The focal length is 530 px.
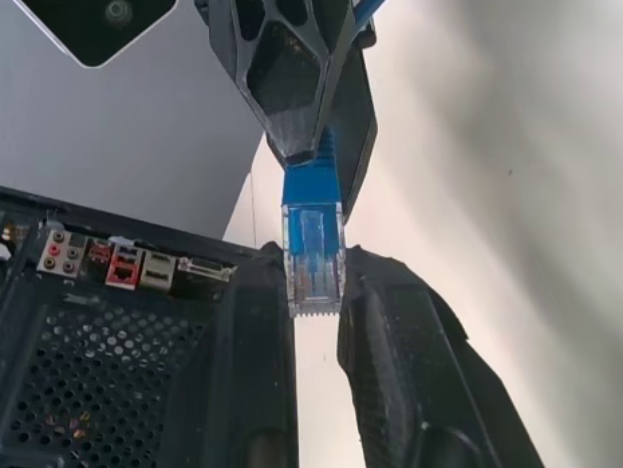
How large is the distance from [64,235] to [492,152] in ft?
0.879

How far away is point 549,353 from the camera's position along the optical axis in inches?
6.29

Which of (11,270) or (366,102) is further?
(11,270)

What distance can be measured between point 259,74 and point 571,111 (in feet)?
0.403

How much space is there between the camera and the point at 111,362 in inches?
11.71

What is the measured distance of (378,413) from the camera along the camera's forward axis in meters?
0.073

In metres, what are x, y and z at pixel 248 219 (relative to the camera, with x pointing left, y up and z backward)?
(0.065, 0.015, -0.541)

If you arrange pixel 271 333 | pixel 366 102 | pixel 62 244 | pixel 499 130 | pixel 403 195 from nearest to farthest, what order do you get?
pixel 271 333 → pixel 366 102 → pixel 499 130 → pixel 403 195 → pixel 62 244

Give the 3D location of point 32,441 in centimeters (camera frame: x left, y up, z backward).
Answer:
(13.9, -10.4, -25.5)

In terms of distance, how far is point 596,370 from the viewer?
0.145 metres

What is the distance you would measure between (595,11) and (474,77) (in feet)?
0.191

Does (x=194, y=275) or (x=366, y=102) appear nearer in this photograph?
(x=366, y=102)

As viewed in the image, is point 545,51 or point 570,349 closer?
point 570,349

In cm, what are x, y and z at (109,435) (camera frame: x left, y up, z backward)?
(10.6, -10.6, -27.2)

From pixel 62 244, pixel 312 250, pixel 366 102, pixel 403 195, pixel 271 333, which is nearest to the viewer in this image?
pixel 271 333

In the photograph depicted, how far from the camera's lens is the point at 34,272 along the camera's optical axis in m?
0.311

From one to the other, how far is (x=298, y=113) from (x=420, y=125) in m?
0.176

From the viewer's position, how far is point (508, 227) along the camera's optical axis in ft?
0.620

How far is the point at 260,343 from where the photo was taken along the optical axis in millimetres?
69

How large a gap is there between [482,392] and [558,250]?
11.4 centimetres

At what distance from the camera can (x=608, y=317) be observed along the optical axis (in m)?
0.146

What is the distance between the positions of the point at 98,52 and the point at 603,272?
160 millimetres

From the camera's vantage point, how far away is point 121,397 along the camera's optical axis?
0.942 ft
